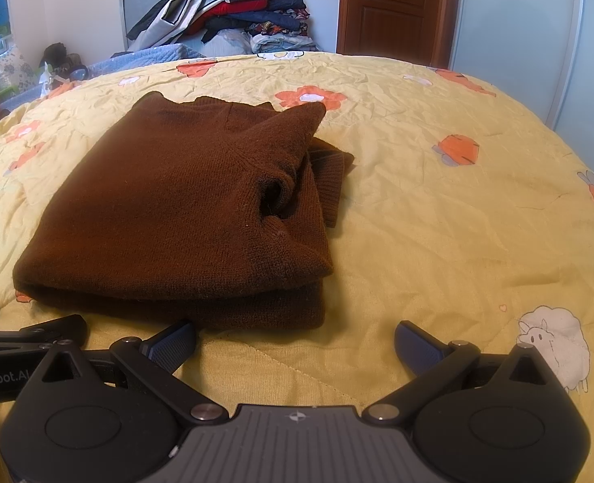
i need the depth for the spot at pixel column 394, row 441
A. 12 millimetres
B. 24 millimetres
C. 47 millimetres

C

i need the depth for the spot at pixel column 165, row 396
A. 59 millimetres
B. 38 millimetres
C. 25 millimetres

A

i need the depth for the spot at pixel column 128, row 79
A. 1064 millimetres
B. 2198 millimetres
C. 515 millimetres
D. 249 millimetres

C

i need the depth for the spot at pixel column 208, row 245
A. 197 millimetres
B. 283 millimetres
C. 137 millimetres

C

